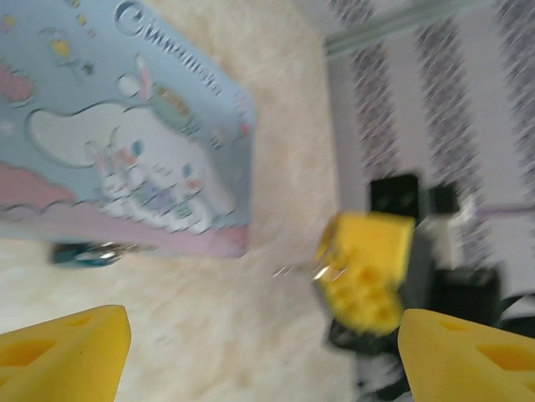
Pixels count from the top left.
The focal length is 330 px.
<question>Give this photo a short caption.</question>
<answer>Robot workspace with a pastel cartoon mat</answer>
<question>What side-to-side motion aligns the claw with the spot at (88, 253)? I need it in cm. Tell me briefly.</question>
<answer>From here, 9.8 cm left.</answer>
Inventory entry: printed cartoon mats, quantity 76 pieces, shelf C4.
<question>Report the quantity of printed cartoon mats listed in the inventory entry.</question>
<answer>The entry lists 76 pieces.</answer>
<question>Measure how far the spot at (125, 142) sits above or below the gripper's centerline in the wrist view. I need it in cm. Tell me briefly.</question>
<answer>Estimate: 2.9 cm up.</answer>
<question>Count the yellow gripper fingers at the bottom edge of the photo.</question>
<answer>There are two yellow gripper fingers at the bottom edge.</answer>
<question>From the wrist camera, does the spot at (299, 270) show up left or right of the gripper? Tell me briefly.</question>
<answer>Right.</answer>
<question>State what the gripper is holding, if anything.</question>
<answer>nothing</answer>
